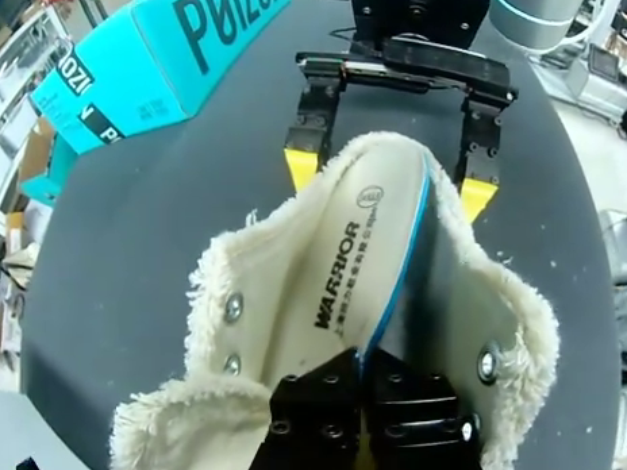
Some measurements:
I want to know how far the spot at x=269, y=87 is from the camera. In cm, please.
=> Around 28.1cm.
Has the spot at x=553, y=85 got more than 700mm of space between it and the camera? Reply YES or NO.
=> YES.
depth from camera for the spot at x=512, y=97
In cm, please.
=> Estimated at 12.7cm.
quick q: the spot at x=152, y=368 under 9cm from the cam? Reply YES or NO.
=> NO.
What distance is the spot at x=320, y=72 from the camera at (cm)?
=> Looks like 16.1cm.
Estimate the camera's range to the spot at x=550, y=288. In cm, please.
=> Approximately 13.6cm.
